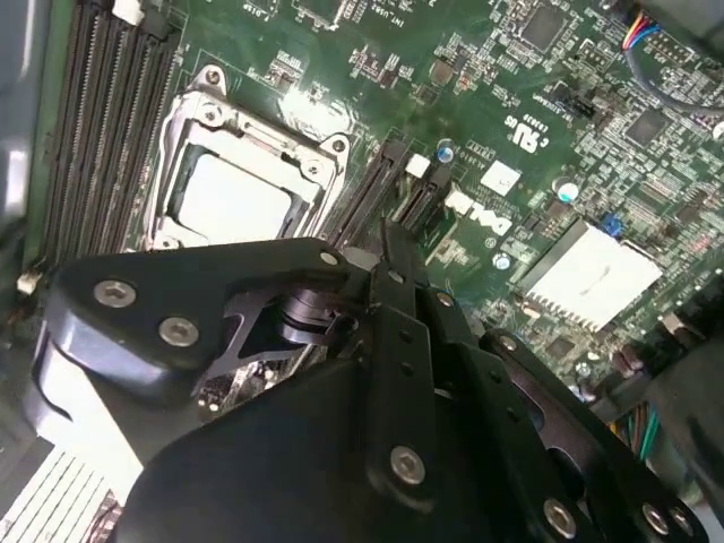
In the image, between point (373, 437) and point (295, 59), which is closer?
point (373, 437)

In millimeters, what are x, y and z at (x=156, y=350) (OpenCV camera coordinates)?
(-32, 13, 69)

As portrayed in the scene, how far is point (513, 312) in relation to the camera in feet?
0.753

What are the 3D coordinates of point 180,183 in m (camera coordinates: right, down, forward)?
(-0.079, -0.037, 0.197)

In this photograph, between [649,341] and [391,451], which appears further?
[649,341]

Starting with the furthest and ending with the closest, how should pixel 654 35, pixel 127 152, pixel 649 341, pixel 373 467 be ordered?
pixel 649 341
pixel 127 152
pixel 654 35
pixel 373 467

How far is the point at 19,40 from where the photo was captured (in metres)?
0.164

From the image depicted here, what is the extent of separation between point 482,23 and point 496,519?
0.518 feet

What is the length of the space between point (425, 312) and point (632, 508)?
0.064m

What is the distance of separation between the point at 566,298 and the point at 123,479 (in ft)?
0.646

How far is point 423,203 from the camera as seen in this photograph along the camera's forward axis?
0.641ft

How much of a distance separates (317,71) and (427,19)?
4.5 cm

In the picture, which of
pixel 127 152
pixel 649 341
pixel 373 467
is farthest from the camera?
pixel 649 341

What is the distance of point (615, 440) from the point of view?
100 mm

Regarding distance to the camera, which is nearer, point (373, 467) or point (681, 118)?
point (373, 467)

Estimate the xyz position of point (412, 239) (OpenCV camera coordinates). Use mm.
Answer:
(19, -11, 165)

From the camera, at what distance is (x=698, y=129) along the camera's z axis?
0.174 metres

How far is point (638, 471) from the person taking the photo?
0.093 m

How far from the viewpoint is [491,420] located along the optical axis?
0.083 metres

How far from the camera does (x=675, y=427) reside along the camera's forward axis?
0.197 metres

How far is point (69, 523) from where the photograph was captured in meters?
0.221

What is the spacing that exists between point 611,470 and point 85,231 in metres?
0.236
